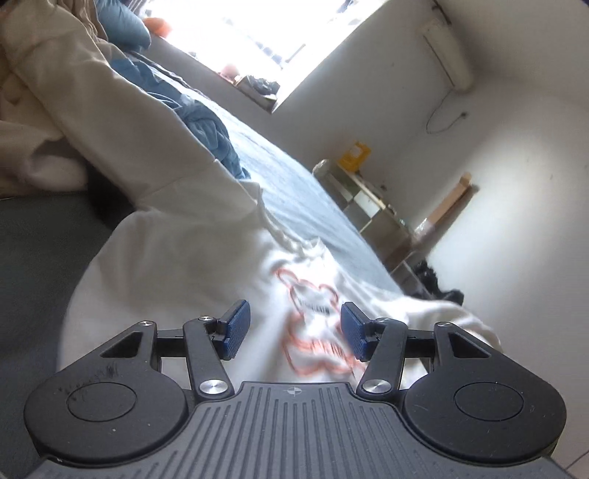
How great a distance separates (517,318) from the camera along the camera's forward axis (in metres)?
1.247

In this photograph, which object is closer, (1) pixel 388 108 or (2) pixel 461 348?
(2) pixel 461 348

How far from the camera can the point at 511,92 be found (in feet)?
5.640

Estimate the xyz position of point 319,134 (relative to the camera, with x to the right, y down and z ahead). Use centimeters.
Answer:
(18.9, -88.3, 215.8)

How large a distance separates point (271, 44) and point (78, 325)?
9.434 ft

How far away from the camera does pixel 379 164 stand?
7.922 feet

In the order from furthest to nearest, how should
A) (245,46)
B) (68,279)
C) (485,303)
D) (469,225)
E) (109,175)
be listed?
(245,46) > (469,225) > (485,303) > (109,175) > (68,279)

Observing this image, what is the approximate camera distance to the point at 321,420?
5.3 cm

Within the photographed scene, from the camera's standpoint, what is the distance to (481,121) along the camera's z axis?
191.9cm

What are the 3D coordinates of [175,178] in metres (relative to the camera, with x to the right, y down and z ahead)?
(-0.110, -0.058, 0.230)

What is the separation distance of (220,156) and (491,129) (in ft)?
8.168

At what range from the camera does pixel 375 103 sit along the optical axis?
2110 millimetres

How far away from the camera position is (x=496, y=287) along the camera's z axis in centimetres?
143.1

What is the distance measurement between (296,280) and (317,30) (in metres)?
2.850

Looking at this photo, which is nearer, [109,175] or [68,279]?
[68,279]

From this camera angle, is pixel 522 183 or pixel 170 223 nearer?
pixel 170 223

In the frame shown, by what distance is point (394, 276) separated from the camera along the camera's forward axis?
75.08 inches

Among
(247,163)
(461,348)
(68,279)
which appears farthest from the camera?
(247,163)

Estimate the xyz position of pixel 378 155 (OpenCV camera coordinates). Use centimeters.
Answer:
(74.3, -78.7, 236.4)

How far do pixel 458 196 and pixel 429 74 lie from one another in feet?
4.093

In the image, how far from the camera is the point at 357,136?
2235 mm

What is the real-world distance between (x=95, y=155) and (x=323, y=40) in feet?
8.940

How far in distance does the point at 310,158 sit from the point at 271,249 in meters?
2.017
